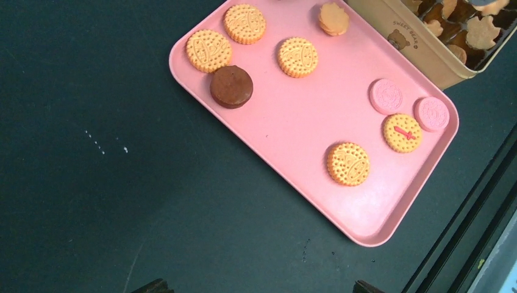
If the orange cookie near (347, 159) stays put and the yellow cookie near (209, 48) is nudged so they separate, which way is the yellow cookie near (209, 48) nudged, right or left, as the camera sees it?
left
Moving the pink cookie near (431, 112) away from the photo's centre by pushing: which side is the pusher on, right or left?
left
Which is nearer to bumping into the bottom border of the picture: the orange cookie near (347, 159) or the yellow cookie near (209, 48)?
the orange cookie
Suppose wrapping paper unrolled sideways across the frame reached the pink cookie near (431, 112) first and the orange cookie near (347, 159) second. Which edge, left or right, did it start at?
right
